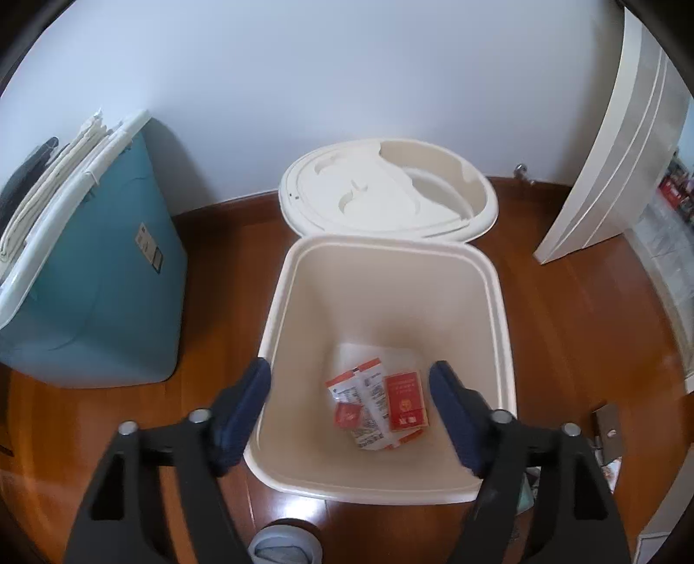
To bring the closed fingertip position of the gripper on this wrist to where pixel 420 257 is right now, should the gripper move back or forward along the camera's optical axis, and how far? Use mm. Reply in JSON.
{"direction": "forward", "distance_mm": 134}

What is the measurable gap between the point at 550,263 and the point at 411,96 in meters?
0.554

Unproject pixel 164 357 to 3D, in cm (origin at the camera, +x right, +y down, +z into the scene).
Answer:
(-33.6, 11.9, 40.3)

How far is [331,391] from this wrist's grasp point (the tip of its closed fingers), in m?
0.295

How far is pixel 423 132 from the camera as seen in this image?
508 millimetres

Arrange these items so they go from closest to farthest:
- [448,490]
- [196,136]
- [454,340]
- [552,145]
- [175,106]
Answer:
[448,490], [454,340], [175,106], [196,136], [552,145]

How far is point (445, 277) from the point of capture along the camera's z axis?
279mm

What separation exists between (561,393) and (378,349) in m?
0.408

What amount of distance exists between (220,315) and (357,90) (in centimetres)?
52.9

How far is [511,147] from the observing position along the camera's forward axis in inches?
21.62

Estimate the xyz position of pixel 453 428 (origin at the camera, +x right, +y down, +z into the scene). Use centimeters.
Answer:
(3.8, 4.7, 7.9)

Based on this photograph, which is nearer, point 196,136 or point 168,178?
point 196,136

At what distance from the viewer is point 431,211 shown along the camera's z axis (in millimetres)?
360

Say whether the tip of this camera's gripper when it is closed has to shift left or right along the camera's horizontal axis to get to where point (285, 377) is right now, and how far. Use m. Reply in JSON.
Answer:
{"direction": "left", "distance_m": 0.056}

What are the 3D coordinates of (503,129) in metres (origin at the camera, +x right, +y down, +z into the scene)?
(0.408, -0.422, 0.500)

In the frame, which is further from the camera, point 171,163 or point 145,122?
point 171,163

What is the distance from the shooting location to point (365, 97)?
424 millimetres

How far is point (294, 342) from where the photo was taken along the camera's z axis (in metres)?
0.261

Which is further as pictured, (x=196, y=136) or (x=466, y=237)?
(x=196, y=136)

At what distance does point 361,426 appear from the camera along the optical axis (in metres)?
0.367

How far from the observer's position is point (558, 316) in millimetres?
482

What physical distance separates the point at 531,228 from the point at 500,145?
0.864 ft

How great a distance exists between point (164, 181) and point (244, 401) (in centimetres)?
62.2

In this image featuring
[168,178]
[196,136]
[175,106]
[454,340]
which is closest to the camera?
[454,340]

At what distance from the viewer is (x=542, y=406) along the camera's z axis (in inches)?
14.83

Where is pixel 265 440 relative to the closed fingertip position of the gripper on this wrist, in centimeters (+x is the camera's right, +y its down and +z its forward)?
(-6.2, 8.0, 4.8)

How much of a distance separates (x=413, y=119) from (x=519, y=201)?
496 millimetres
